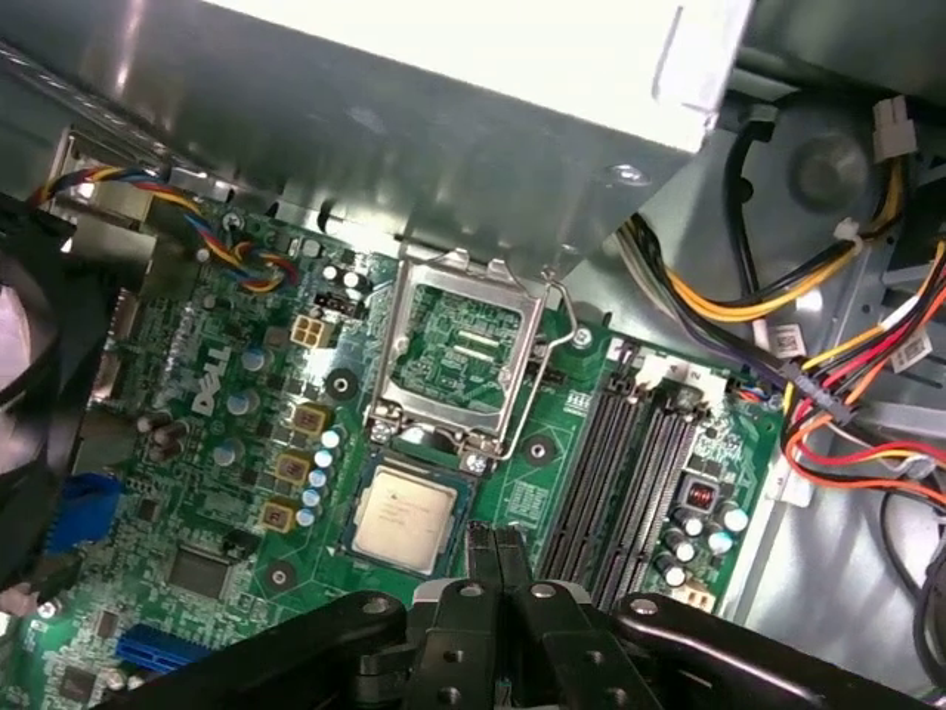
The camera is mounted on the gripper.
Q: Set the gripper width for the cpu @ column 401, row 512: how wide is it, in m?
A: Roughly 0.034 m.
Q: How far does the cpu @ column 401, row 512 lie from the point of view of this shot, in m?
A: Its depth is about 0.207 m.
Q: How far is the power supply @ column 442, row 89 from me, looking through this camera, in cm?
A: Roughly 7.4 cm.
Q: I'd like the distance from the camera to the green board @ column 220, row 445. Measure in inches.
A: Around 8.4 in.
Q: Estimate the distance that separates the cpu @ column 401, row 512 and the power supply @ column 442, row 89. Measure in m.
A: About 0.160 m.
